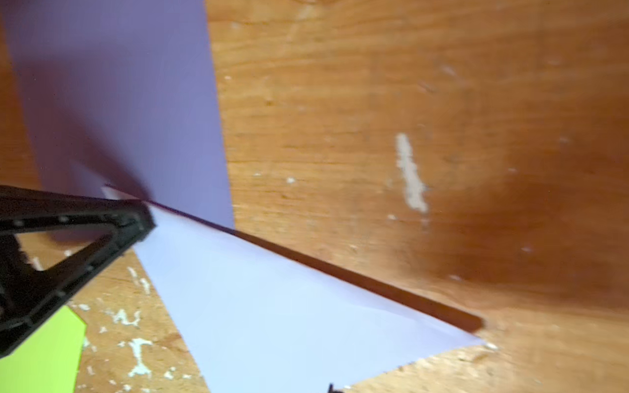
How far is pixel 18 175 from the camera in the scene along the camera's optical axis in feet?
0.75

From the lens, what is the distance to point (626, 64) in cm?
9.5

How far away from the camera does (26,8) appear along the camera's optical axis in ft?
0.66

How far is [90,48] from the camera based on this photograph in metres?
0.18

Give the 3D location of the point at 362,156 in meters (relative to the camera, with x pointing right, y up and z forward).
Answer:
(0.019, 0.014, 0.131)

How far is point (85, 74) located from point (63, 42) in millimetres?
22

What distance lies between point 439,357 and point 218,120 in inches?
5.31

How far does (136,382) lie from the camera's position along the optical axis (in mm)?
209

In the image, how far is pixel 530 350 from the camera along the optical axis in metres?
0.11

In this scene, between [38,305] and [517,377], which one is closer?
[517,377]

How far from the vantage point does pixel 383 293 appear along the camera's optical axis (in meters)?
0.13

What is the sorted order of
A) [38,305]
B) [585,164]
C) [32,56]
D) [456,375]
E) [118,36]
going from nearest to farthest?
[585,164]
[456,375]
[38,305]
[118,36]
[32,56]

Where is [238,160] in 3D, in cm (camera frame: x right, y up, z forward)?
(-3.5, 1.5, 15.5)

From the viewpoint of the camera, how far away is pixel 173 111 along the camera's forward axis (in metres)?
0.17

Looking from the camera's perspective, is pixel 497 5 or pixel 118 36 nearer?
pixel 497 5

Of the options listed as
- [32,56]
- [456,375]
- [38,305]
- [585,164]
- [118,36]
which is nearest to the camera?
[585,164]

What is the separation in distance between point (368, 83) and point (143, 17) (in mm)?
115

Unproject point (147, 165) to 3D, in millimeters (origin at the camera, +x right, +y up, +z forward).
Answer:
(-87, 14, 179)

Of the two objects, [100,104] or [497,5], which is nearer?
[497,5]

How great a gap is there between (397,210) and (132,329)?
0.581ft

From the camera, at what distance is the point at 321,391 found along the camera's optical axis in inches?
5.99

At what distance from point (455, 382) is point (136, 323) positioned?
18.0 centimetres

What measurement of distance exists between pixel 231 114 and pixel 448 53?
0.09 metres
